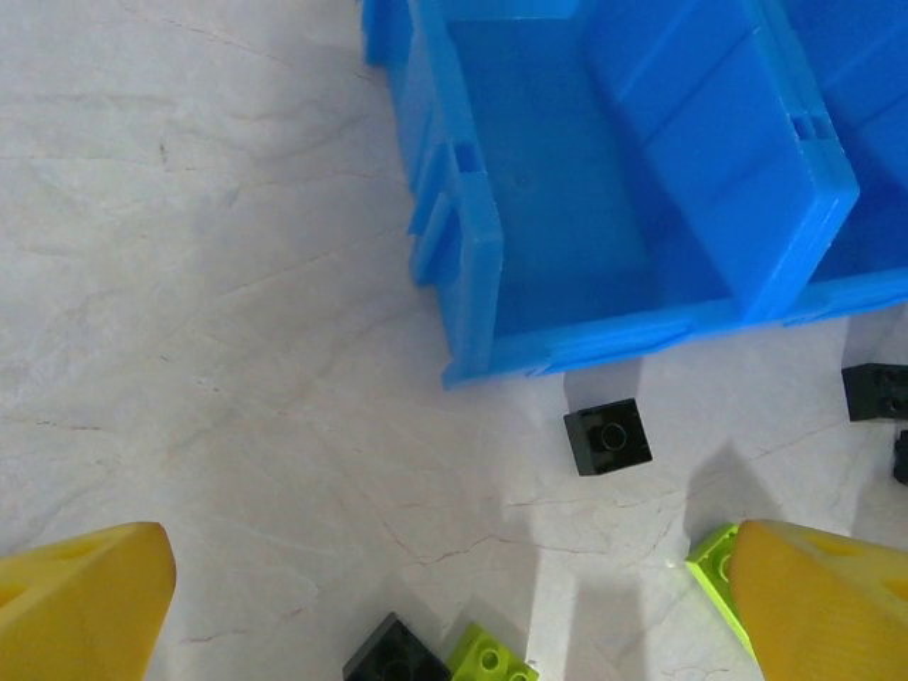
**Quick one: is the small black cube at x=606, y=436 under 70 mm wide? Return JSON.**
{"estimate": true}

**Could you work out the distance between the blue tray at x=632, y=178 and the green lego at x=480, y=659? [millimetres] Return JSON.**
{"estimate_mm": 262}

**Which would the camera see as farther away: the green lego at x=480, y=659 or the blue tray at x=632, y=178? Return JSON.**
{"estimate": "blue tray"}

